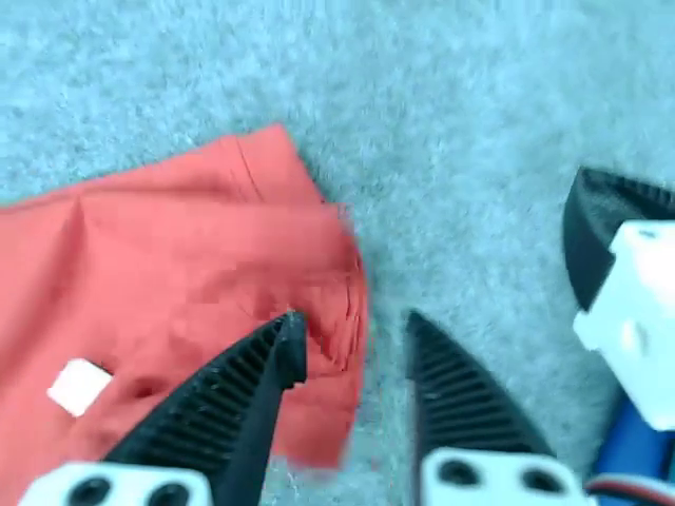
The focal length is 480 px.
Judging by the image, how wide do you think the white tag is?
Answer: 1.8cm.
What depth does the camera see the white tag at?
Answer: 19.6cm.
